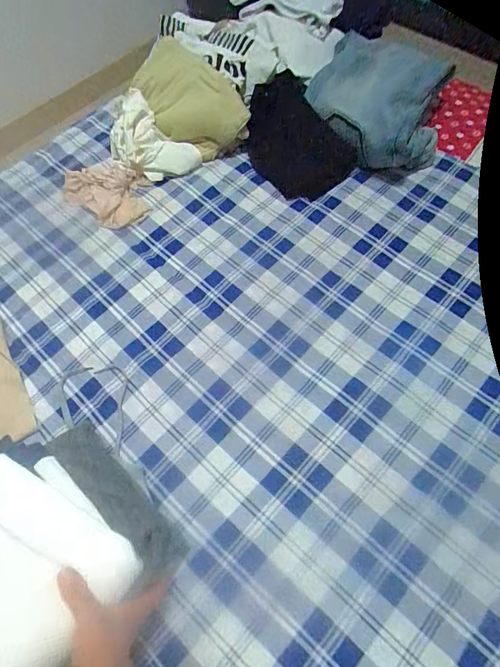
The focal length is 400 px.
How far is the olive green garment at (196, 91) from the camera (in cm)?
85.9
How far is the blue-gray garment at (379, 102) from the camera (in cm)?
84.0
